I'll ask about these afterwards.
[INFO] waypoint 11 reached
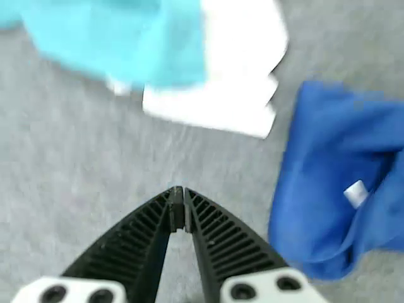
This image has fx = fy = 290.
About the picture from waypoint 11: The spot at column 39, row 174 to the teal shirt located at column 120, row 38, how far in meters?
0.137
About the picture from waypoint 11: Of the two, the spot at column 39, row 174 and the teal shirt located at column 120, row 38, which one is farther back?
spot at column 39, row 174
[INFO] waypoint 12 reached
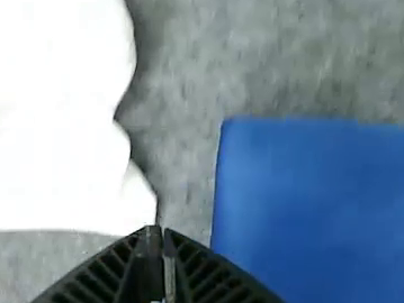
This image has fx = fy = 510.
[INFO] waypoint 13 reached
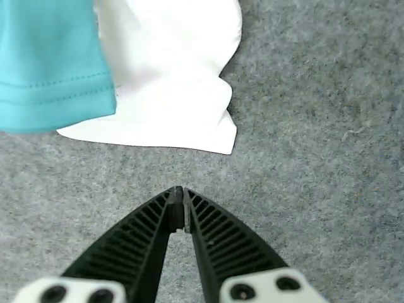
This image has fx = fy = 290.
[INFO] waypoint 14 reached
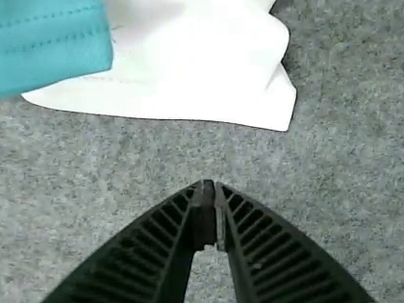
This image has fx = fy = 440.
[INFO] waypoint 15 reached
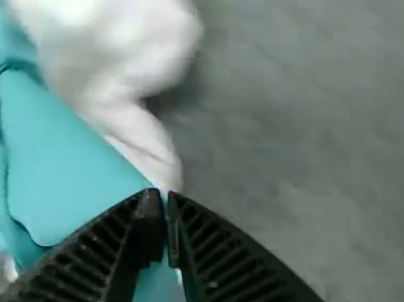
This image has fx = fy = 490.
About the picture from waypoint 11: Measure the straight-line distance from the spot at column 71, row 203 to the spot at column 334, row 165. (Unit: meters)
0.229
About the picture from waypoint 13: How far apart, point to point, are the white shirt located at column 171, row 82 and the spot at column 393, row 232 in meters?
0.196
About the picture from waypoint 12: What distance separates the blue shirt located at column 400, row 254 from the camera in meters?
0.172
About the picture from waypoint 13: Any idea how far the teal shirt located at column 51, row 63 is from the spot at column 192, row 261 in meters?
0.173
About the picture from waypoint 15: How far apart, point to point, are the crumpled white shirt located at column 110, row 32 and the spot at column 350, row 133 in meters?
0.171
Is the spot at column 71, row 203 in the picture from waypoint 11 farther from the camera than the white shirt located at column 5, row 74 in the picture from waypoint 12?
Yes
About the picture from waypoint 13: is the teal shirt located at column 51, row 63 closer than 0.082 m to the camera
No
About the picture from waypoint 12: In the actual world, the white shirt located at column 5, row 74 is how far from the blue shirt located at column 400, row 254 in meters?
0.139
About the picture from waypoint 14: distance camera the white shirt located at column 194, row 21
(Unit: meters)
0.162
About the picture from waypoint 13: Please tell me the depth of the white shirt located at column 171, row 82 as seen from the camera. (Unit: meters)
0.165
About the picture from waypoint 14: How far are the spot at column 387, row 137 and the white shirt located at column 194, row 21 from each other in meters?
0.096
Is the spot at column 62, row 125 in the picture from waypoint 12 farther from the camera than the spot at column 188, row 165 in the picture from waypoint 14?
No
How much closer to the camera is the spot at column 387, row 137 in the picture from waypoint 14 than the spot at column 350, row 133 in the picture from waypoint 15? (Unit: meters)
0.145
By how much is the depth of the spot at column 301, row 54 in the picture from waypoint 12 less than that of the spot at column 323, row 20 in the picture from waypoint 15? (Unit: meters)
0.180
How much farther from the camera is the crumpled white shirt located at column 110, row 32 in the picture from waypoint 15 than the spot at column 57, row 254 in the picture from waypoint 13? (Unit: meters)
0.083
